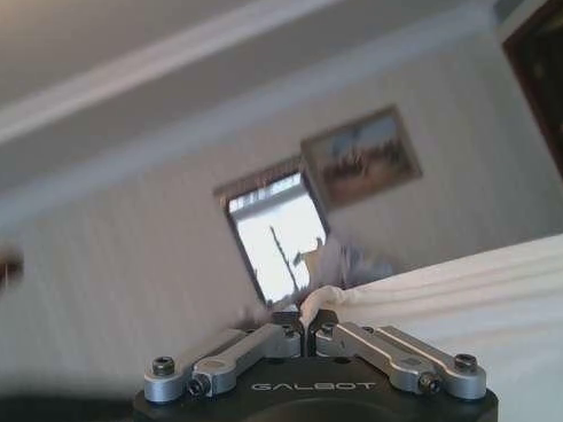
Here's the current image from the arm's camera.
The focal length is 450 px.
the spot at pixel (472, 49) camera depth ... 3.57 metres
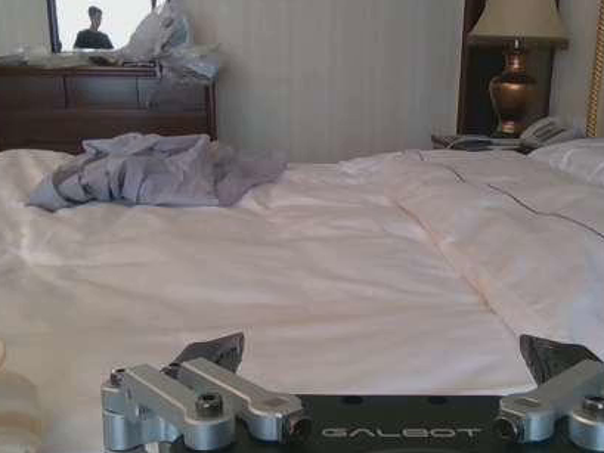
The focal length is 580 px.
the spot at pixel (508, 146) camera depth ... 2.21 metres
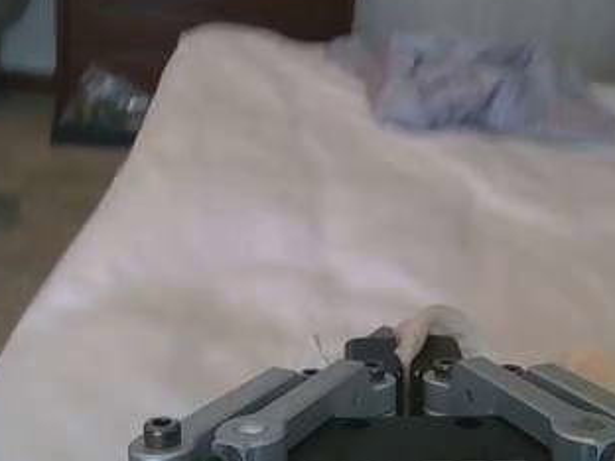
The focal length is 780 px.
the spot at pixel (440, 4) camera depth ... 3.56 metres
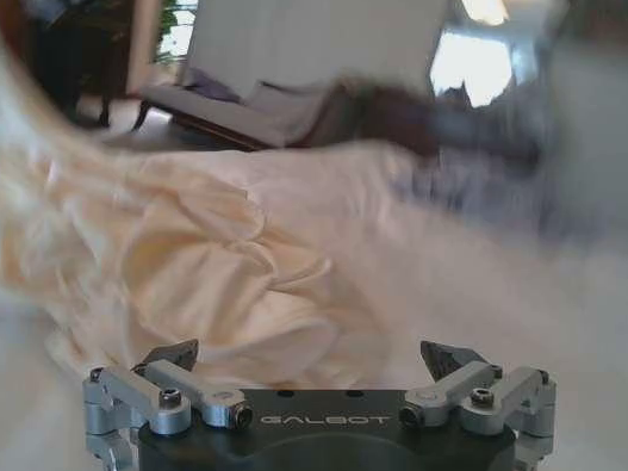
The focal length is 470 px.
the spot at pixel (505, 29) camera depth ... 3.26 metres
